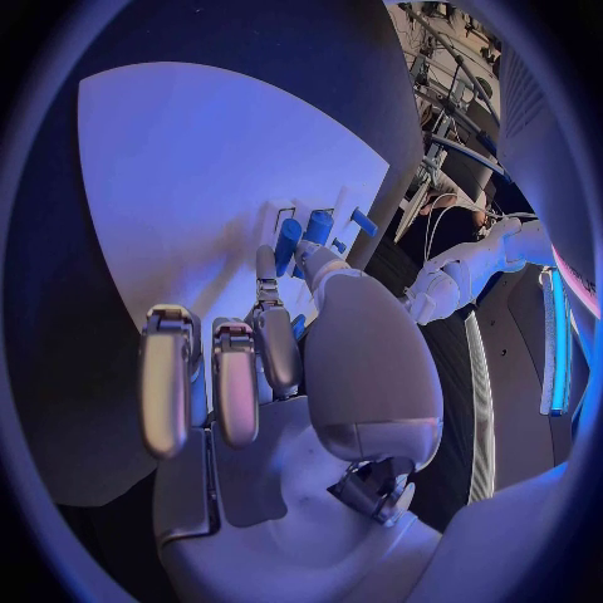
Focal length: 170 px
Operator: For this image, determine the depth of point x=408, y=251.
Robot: 213.2 centimeters.
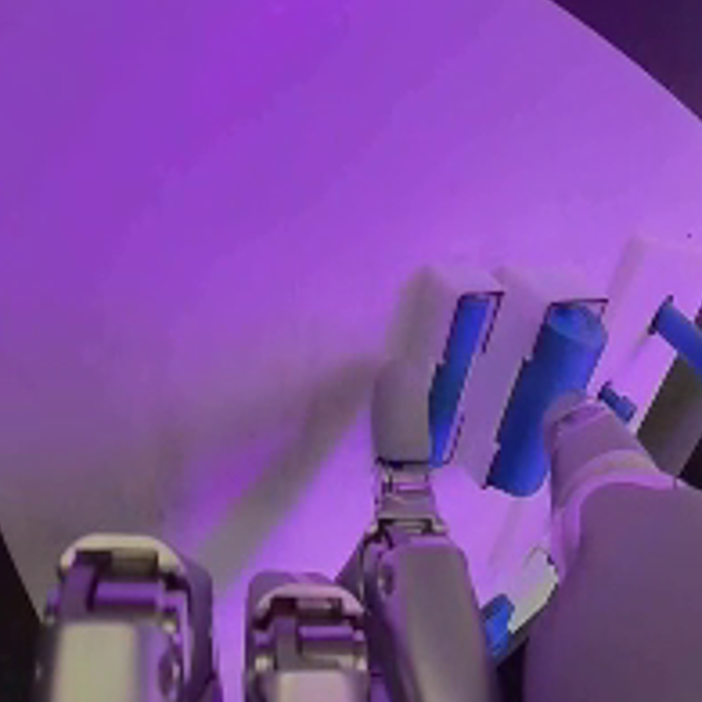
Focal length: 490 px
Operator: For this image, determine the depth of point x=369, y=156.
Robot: 11.1 centimeters.
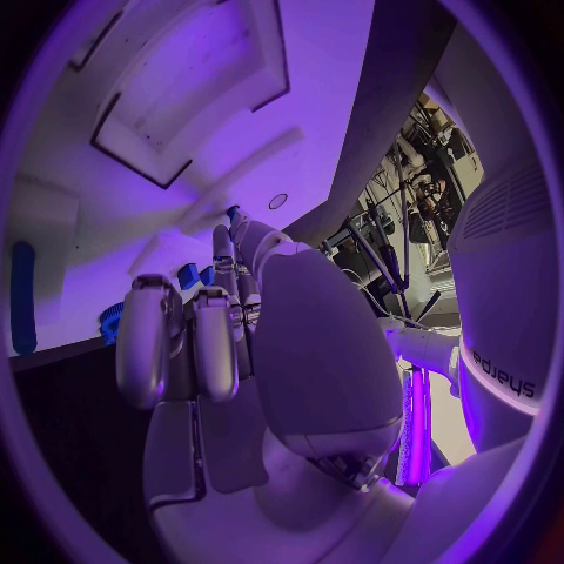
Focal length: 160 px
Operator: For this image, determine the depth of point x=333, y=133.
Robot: 11.2 centimeters.
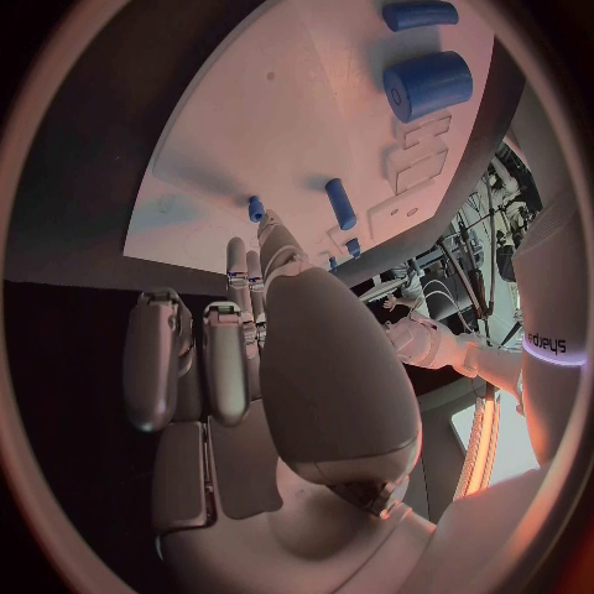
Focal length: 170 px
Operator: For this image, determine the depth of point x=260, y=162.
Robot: 11.4 centimeters.
